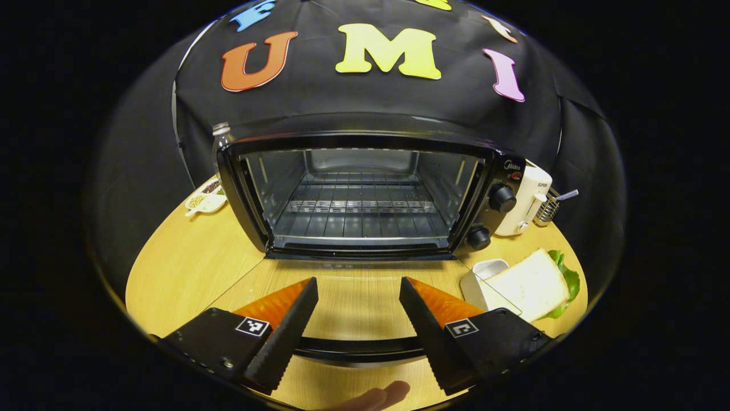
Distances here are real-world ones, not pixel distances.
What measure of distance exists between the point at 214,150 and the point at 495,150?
37.4 centimetres

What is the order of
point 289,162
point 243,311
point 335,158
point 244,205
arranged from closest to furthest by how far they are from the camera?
point 243,311 → point 244,205 → point 289,162 → point 335,158

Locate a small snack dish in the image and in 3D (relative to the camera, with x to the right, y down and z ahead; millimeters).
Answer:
(206, 197), at (-397, -35, 337)

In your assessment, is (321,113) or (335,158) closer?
(335,158)

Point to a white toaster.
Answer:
[527,200]

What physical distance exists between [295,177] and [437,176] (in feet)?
0.801

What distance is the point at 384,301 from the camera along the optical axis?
0.653 ft

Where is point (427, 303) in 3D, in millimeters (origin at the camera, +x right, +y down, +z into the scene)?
(44, 72, 102)

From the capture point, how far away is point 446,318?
0.260 ft

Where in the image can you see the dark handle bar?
(354,348)

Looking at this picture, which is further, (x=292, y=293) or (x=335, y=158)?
(x=335, y=158)

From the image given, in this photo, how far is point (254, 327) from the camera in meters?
0.060

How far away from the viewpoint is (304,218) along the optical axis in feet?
0.902

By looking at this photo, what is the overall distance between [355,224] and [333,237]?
0.046 m

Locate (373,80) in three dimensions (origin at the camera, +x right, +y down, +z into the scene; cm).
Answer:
(3.2, -44.1, 41.8)

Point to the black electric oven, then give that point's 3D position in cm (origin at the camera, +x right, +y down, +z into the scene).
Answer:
[354,194], at (-1.5, -3.1, 33.5)

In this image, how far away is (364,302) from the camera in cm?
19.8

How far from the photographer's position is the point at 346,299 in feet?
0.659

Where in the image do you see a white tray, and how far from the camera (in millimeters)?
[476, 285], 172 millimeters

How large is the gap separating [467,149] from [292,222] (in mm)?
251

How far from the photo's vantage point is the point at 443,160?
24.5 cm

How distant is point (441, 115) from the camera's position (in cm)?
47.5

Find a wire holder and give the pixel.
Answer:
(551, 208)
